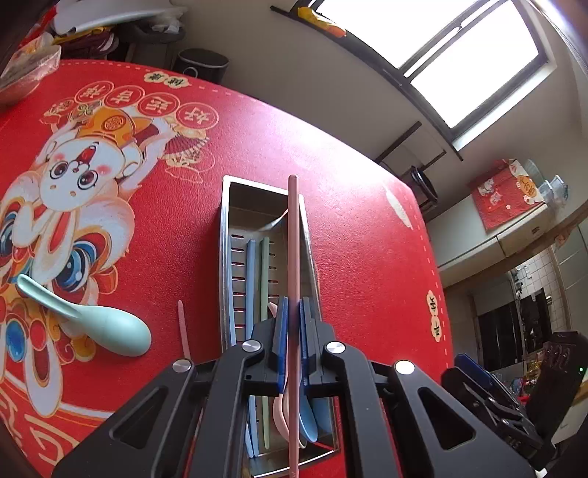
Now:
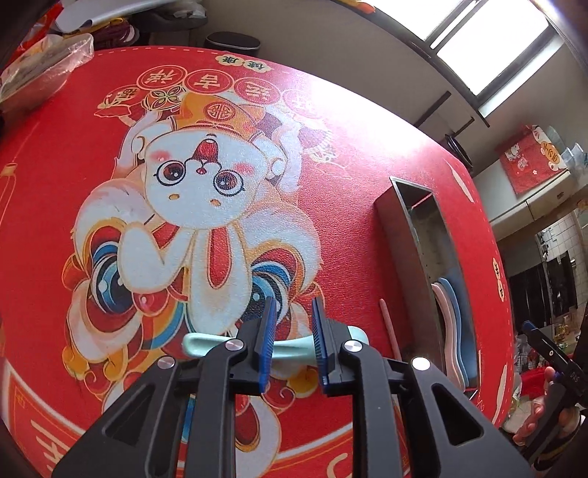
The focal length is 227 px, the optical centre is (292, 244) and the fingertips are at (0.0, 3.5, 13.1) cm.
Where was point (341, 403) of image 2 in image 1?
[113, 386]
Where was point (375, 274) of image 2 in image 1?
[183, 274]
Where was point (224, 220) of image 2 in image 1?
[72, 207]
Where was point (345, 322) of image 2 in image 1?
[131, 308]
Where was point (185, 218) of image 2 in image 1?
[52, 203]
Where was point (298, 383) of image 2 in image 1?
[79, 346]
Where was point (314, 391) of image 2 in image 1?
[90, 360]
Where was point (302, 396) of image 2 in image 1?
[80, 359]
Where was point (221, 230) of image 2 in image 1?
[67, 213]
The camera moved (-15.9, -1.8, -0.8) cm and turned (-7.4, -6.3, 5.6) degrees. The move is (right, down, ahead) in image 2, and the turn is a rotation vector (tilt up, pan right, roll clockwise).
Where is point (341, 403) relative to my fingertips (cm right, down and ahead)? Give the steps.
In image 1: (113, 386)
Lens distortion: too large to triangulate
Depth by eye ≈ 15.0 cm
Right of the camera ≈ 4.1 cm
Down from the camera ≈ 13.1 cm
Offset = (right, down, depth) − fingertips = (4.1, 13.1, 15.0) − (0.0, 3.5, 13.1) = (4.1, 9.6, 1.9) cm
Between the fingers? no
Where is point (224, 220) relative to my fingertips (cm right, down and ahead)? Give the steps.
In image 1: (72, 207)
Lens distortion: too large to triangulate
Depth by eye ≈ 17.4 cm
Right of the camera ≈ -5.4 cm
Down from the camera ≈ -1.9 cm
Offset = (right, down, depth) − fingertips = (-5.4, -1.9, 17.4) − (0.0, 3.5, 13.1) = (-5.4, -5.4, 4.3) cm
Between the fingers? no
